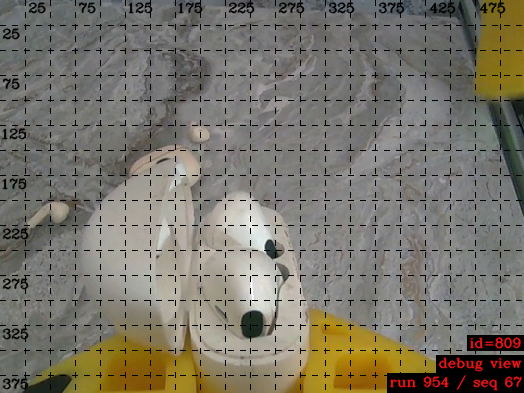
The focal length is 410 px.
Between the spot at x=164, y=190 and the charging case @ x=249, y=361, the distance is 0.028 meters.
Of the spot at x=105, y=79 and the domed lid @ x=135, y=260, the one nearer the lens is the domed lid @ x=135, y=260.
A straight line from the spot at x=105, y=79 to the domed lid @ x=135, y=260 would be 0.442 meters long.
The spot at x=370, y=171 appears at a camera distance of 0.345 meters.
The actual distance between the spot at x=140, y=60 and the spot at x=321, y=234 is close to 0.320 meters.
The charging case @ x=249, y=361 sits 0.058 meters from the camera.
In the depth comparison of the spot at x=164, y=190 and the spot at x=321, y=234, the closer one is the spot at x=164, y=190.
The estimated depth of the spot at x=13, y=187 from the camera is 0.334 meters.
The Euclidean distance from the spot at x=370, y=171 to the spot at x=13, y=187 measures 0.302 meters.
